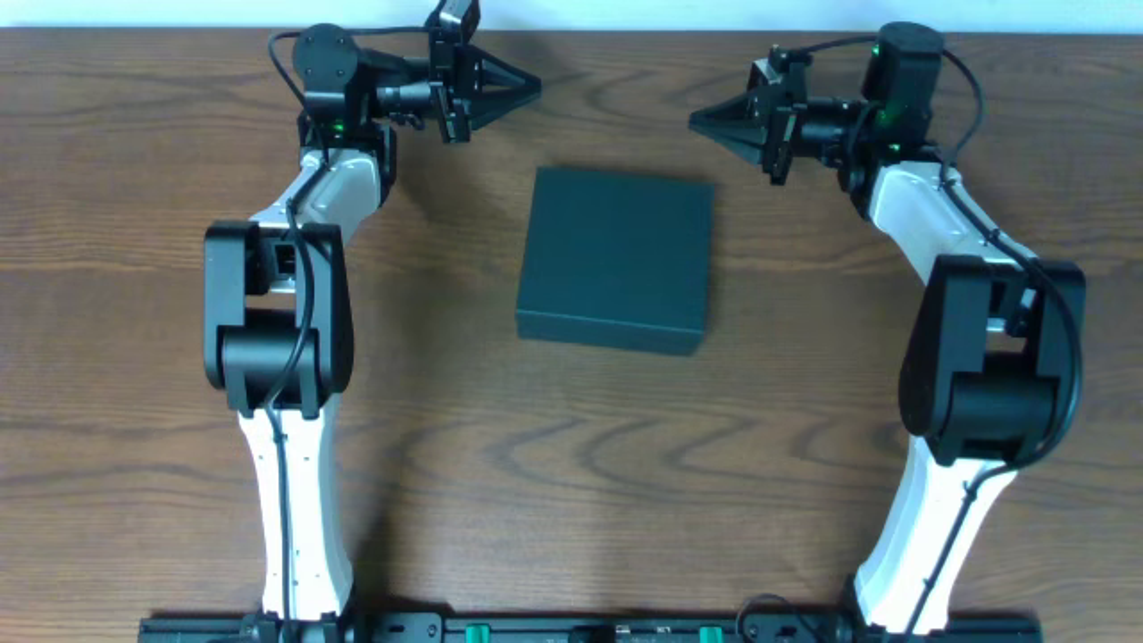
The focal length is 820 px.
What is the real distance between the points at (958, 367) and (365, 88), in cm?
53.7
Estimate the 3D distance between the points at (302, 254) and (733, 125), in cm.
42.4
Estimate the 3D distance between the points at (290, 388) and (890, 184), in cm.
50.6
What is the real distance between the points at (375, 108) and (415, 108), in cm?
3.7
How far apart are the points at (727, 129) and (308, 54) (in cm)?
38.8
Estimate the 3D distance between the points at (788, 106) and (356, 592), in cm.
58.4
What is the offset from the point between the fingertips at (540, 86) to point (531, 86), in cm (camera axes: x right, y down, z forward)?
-0.8, 0.2, -0.7
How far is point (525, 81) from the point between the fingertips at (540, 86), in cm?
1.5
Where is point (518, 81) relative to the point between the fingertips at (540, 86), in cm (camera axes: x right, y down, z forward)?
-2.1, -0.5, -0.2
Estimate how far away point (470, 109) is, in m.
0.770
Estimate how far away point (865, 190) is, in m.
0.727
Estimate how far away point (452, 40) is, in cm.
75.4
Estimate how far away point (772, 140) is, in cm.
77.1
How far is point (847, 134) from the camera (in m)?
0.768
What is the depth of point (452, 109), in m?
0.782
